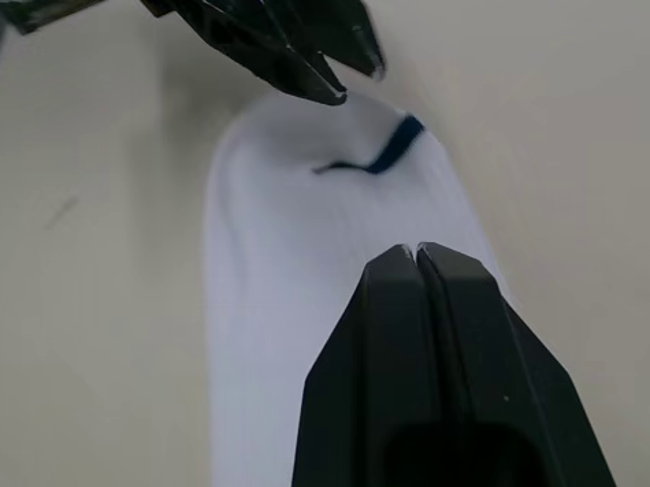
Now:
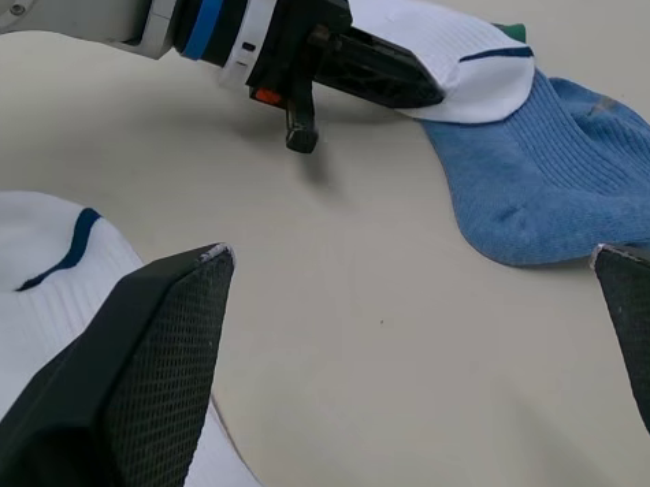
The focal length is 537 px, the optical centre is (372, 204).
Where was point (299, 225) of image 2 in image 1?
[644, 160]
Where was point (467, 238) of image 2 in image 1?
out of view
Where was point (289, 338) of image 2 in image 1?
[639, 306]
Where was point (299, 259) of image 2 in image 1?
[647, 204]
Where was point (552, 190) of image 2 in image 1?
out of view
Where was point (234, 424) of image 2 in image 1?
hidden
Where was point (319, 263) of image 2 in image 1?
out of view
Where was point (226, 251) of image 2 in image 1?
on the gripper
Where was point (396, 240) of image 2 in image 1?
out of view
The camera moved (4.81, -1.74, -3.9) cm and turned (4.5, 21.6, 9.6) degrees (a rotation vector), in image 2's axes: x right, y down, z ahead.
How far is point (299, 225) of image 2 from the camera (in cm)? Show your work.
Same point in image 1: (644, 160)
Lens distortion: small
Without the rotation = (644, 160) rotated by (-4.5, -21.6, -9.6) degrees = (415, 181)
Disparity in x = 415 - 299 = 116 px
Pixels from centre = 415 - 372 = 43 px
Depth = (focal length × move right - pixels from centre × move ahead) / disparity = (537 × 4.81 - 43 × (-3.9)) / 116 = (2582.97 - (-167.7)) / 116 = 2750.67 / 116 = 23.7 cm
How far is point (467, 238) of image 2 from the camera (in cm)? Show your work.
Same point in image 1: out of view, so can't triangulate
Depth ≈ 23.5 cm
